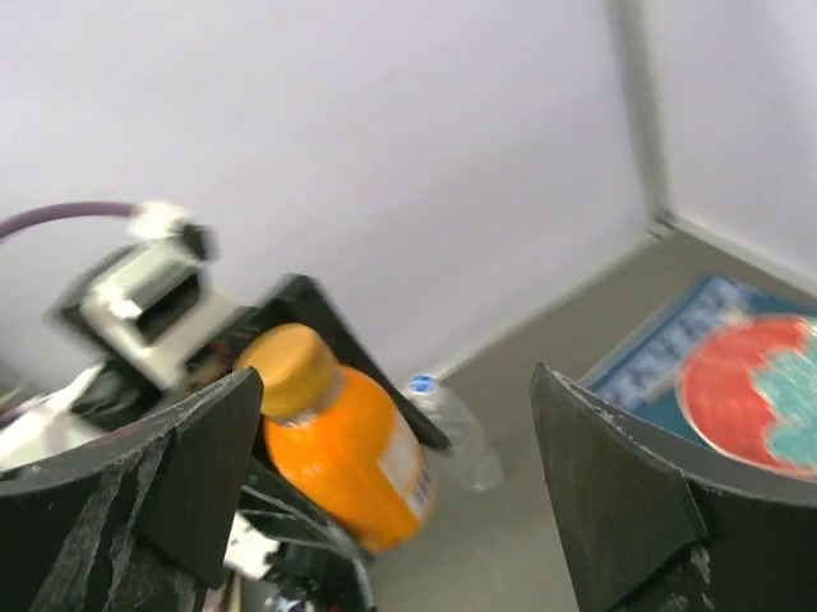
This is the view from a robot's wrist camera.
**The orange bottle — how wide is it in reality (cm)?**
5.7 cm

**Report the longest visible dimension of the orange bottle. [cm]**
12.6 cm

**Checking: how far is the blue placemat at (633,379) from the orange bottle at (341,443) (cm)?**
58.2 cm

